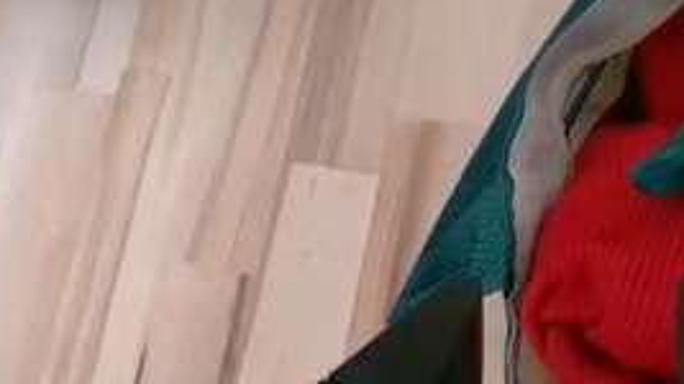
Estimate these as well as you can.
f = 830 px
Quick one: depth of point (587, 208)? A rough figure will do.
=> 17 cm
Point (339, 326) is how far from the camera? A rough figure will do.
=> 35 cm
So how far away from us is point (552, 344) in this picture? A rough figure will do.
=> 16 cm
From where the camera is, is point (680, 244) the more distant one compared to point (293, 354)?
=> no
How far away from the viewer does point (395, 165) sit? A rough figure will do.
=> 35 cm
camera to point (657, 67) distance pls
A rough figure will do.
=> 20 cm
Kindly provide the distance between point (395, 165) and point (552, 344). A rough figure will do.
=> 19 cm
What's the distance between point (680, 244) and point (657, 67)? A rough figure will do.
=> 7 cm
